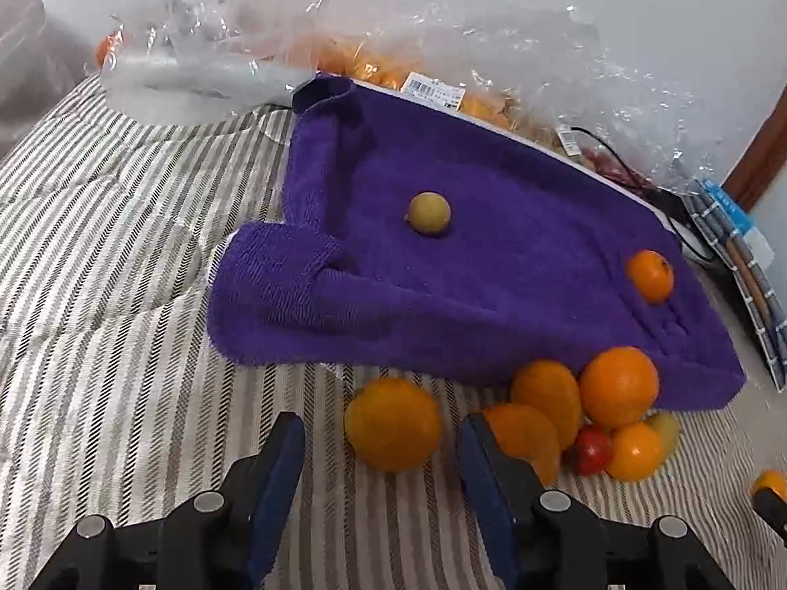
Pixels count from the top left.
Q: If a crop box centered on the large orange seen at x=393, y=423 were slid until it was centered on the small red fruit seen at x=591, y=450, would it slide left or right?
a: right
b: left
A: a
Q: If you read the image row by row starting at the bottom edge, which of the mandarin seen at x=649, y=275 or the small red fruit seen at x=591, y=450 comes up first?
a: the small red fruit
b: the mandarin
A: a
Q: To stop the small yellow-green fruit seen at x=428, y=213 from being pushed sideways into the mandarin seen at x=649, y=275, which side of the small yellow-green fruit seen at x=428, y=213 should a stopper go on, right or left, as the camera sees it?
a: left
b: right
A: b
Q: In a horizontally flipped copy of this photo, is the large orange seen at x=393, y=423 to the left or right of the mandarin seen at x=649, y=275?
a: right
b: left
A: a
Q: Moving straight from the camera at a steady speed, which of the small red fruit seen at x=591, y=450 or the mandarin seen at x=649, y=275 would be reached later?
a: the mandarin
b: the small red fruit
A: a
